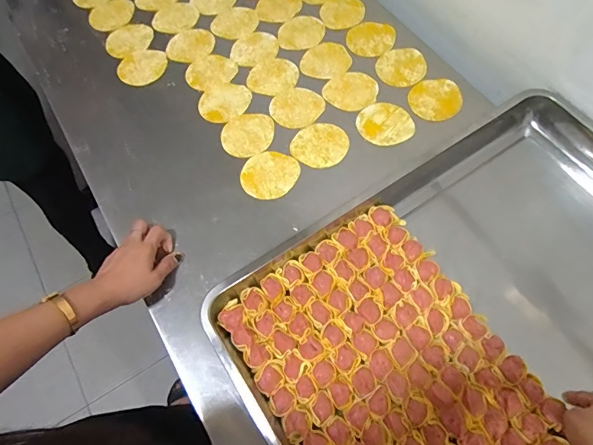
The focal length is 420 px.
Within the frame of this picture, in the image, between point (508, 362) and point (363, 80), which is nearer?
point (508, 362)

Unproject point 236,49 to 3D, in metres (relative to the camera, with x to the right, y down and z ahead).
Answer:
(-0.106, -0.306, 0.746)

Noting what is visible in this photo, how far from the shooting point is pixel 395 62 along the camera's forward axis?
2.358 feet

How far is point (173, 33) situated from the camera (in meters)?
0.784

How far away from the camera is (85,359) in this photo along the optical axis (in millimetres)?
1225

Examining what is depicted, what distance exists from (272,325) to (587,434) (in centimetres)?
32.3

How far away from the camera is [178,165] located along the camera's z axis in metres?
0.656

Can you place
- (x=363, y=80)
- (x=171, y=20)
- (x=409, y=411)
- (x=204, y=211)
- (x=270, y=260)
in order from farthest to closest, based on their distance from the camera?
1. (x=171, y=20)
2. (x=363, y=80)
3. (x=204, y=211)
4. (x=270, y=260)
5. (x=409, y=411)

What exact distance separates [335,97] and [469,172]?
0.242 meters

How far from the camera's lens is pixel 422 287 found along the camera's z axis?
51.9cm

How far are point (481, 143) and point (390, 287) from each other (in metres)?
0.260

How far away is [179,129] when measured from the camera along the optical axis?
2.245ft

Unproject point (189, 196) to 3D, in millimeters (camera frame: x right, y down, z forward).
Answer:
(-159, -39, 629)

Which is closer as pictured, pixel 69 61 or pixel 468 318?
pixel 468 318

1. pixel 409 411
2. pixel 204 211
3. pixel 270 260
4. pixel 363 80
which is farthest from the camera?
pixel 363 80

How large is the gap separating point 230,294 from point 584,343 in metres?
0.440

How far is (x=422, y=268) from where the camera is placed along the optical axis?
531mm

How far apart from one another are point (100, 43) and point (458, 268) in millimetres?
721

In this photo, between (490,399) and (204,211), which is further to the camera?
(204,211)

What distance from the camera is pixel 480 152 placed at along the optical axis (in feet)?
2.041

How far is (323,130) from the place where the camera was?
666 millimetres

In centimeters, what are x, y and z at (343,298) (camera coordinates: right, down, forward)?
(5.9, 9.5, 52.3)

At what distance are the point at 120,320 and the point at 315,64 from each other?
3.076ft
